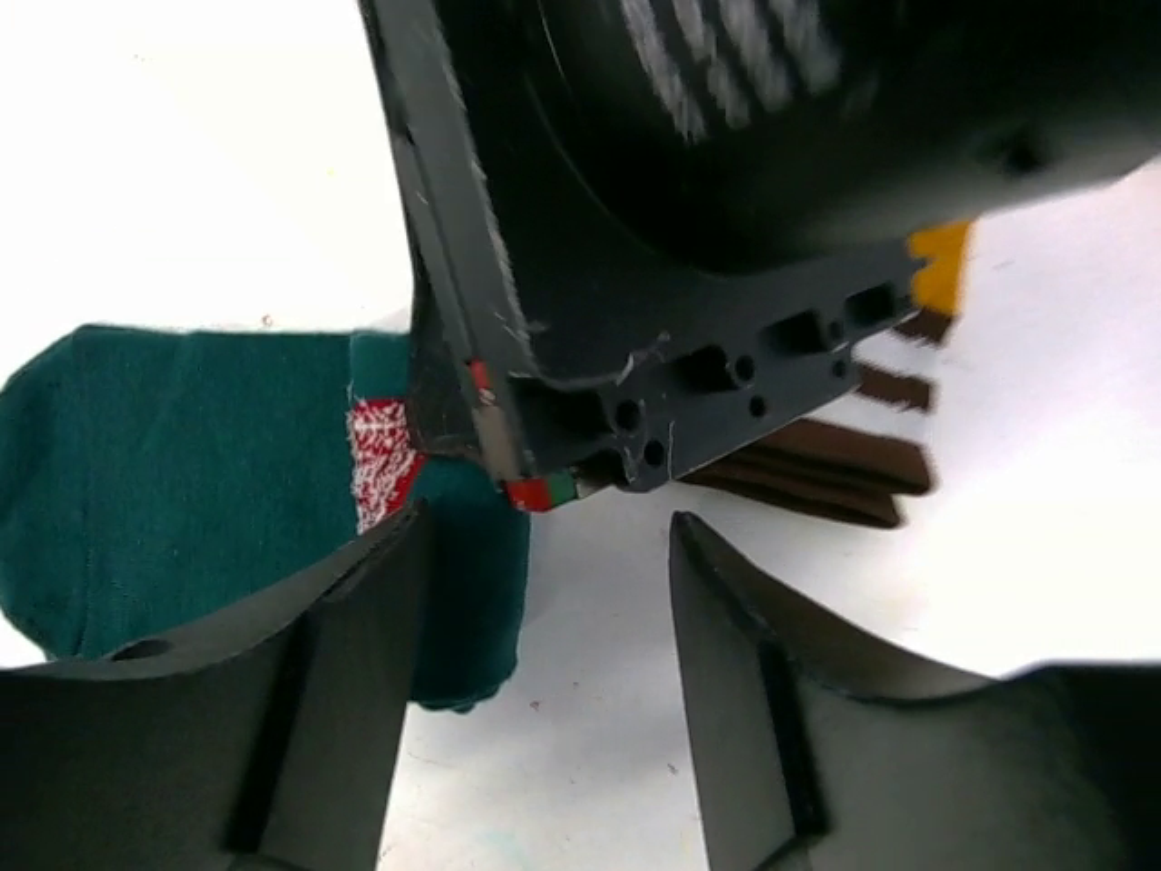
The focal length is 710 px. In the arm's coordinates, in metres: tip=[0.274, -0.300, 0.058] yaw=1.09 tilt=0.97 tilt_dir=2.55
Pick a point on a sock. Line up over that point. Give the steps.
Sock: at (178, 470)
Going straight down, the gripper lands at: (529, 517)
Gap right in the picture ≈ -0.088 m
Gap up in the picture ≈ 0.011 m
Picture right, in the arm's axes = (cos(yaw), sin(yaw)) = (cos(1.09), sin(1.09)) = (0.462, 0.887)
Picture up, in the arm's axes = (-sin(yaw), cos(yaw)) = (-0.887, 0.462)
Move = gap right * picture right + gap up * picture up = -0.088 * (0.462, 0.887) + 0.011 * (-0.887, 0.462) = (-0.050, -0.073) m
New position = tip + move = (0.274, -0.300) + (-0.050, -0.073) = (0.224, -0.373) m
Length of the move = sqrt((-0.050)^2 + (-0.073)^2) = 0.088 m
Lined up before the move (within 0.02 m)? 0.088 >= 0.02, so no
